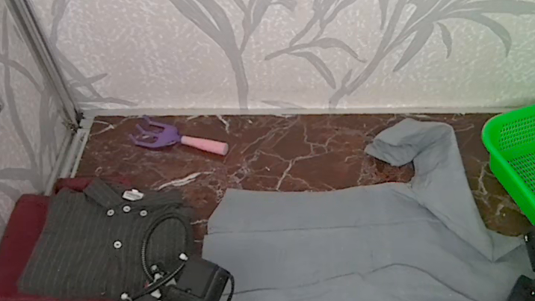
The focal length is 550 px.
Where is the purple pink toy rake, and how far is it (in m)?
(170, 137), 1.205 m
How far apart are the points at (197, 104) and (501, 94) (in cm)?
70.5
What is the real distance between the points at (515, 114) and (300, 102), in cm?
47.1
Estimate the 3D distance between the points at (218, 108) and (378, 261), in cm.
53.5
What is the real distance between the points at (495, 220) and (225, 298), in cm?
56.6
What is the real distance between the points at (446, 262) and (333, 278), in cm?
20.8
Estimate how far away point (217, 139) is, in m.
1.20
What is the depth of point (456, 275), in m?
0.97
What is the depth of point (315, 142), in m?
1.20
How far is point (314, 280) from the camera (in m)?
0.97
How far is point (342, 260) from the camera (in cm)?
100.8
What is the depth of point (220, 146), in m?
1.17
